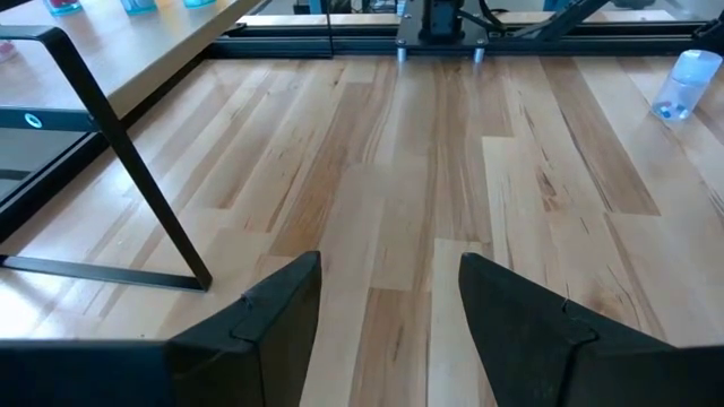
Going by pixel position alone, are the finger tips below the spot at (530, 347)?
No
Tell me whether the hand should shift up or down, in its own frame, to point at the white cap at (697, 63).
Up
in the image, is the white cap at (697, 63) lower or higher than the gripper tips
Higher
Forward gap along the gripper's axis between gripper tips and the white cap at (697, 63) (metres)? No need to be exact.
0.27 metres
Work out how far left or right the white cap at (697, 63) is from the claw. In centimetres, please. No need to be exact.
Right 30 centimetres
